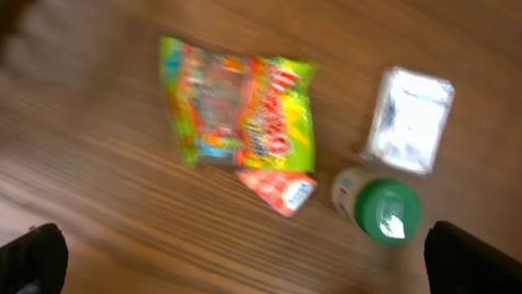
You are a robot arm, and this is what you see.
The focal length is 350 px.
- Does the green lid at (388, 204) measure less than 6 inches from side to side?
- Yes
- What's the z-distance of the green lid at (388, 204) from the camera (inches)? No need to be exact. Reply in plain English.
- Roughly 14 inches.
